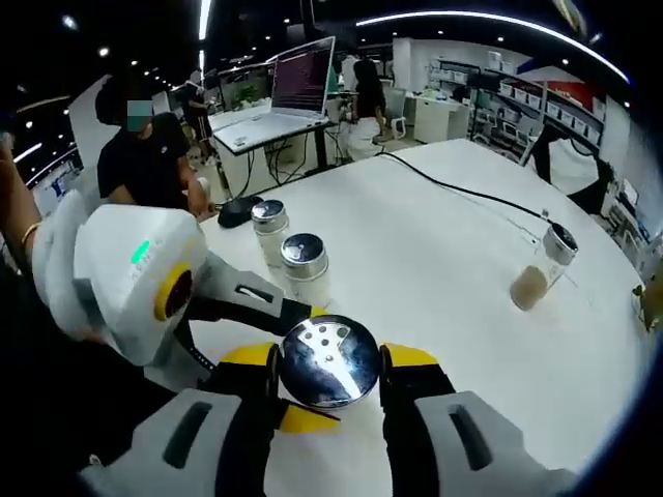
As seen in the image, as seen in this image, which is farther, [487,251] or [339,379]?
[487,251]

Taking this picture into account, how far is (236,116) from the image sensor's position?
1884mm

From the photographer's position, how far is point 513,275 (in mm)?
256

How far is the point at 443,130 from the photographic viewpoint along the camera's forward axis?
267.1 centimetres

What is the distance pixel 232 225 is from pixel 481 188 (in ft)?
1.954

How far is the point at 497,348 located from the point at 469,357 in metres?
0.045

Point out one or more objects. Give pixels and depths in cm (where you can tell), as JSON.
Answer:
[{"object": "black cable", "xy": [465, 191]}, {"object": "seasoning bottle", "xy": [329, 362], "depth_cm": 10.2}, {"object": "white tabletop", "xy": [435, 259], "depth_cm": 29.8}, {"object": "glass jar", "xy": [541, 269]}]

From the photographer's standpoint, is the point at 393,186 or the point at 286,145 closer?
the point at 393,186

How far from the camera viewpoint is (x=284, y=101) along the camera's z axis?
599 millimetres

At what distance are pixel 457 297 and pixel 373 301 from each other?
4.54 inches

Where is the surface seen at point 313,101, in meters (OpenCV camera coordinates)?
(-0.040, -0.391, 0.488)

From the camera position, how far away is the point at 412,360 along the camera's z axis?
8.1cm

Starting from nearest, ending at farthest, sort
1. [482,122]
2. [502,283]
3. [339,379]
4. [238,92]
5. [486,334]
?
[339,379], [486,334], [502,283], [238,92], [482,122]

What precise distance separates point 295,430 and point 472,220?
0.438 m

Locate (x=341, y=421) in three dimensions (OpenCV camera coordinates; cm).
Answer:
(1.2, 16.5, 15.8)

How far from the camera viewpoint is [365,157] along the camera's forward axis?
185.1 cm

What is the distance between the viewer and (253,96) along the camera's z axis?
2.226m

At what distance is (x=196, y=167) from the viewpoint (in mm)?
2917
